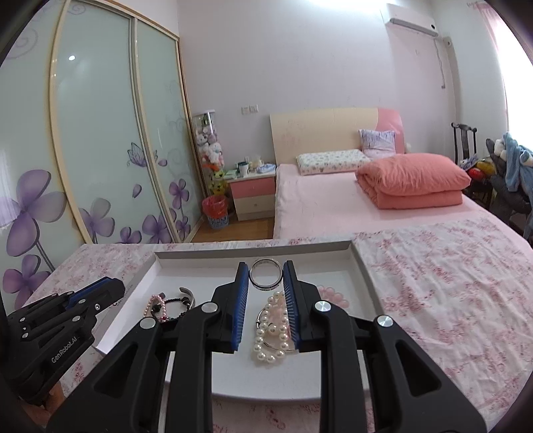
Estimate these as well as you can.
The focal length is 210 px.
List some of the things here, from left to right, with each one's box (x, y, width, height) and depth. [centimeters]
- white rectangular tray: [93, 241, 289, 161]; 27.6 cm
- red trash bin: [202, 196, 27, 33]; 197.3 cm
- pink white nightstand: [228, 170, 47, 51]; 201.6 cm
- white pearl bracelet: [253, 291, 43, 73]; 20.2 cm
- white floral pillow: [297, 149, 74, 26]; 166.0 cm
- pink folded quilt: [357, 154, 114, 55]; 89.6 cm
- white floral pillow: [359, 129, 37, 31]; 180.9 cm

